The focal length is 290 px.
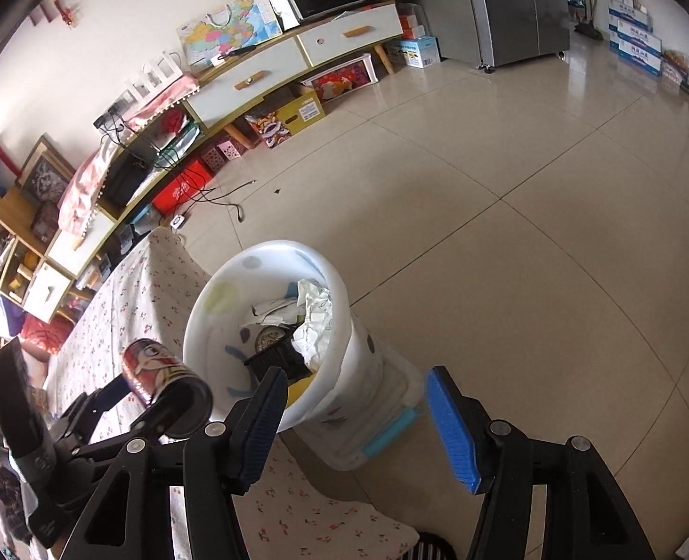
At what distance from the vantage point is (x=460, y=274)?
534 millimetres

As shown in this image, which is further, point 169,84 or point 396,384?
point 169,84

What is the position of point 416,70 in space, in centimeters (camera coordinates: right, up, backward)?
(32.5, 101.2, -109.8)

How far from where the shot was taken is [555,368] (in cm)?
38.3

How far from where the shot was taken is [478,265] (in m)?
0.530

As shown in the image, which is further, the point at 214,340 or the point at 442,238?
the point at 442,238

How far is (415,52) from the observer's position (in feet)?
3.434

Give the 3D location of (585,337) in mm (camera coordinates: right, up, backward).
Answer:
(435, -97, -383)

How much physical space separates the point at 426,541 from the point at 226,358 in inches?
16.06

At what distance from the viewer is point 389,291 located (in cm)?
56.8

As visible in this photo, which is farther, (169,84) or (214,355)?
(169,84)

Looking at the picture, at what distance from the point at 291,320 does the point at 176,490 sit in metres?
0.224

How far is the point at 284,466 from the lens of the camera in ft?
1.015

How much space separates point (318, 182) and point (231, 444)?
2.729 ft

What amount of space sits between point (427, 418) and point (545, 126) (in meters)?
0.924

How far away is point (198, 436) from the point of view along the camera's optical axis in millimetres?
65

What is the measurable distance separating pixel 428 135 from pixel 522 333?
2.119 feet

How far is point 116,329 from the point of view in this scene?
32.1 centimetres

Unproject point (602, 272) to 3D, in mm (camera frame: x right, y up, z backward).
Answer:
(527, 27, -420)

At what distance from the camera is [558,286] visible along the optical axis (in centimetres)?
44.8

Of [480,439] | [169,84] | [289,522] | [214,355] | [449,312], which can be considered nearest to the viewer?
[480,439]

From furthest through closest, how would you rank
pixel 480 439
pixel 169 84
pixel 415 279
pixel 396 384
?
pixel 169 84 → pixel 415 279 → pixel 396 384 → pixel 480 439

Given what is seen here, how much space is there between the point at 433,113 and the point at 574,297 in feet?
2.479
